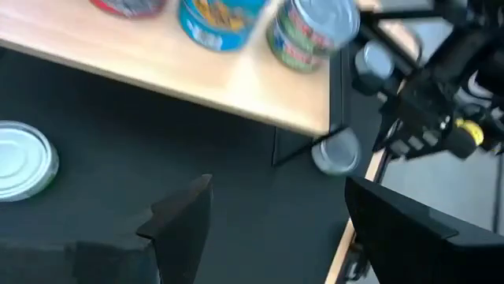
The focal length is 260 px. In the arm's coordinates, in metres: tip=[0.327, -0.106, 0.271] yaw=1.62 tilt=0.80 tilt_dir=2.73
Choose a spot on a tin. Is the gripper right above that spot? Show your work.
Tin: pixel (30, 161)
Spot straight below the gripper: (177, 222)
Gap right in the picture ≈ -0.169 m
Gap up in the picture ≈ 0.059 m
Picture right, in the arm's axes = (cos(yaw), sin(yaw)) = (cos(1.62), sin(1.62)) = (-0.049, 0.999)
Picture up, in the arm's axes = (-sin(yaw), cos(yaw)) = (-0.999, -0.049)
Move = gap right × picture right + gap up × picture up = -0.169 × (-0.049, 0.999) + 0.059 × (-0.999, -0.049) = (-0.051, -0.172) m
Target = tip + move = (0.327, -0.106) + (-0.051, -0.172) = (0.276, -0.278) m
Length of the move = √((-0.051)² + (-0.172)²) = 0.179 m
Lined up (within 0.02 m)? 0.179 ≥ 0.02, so no
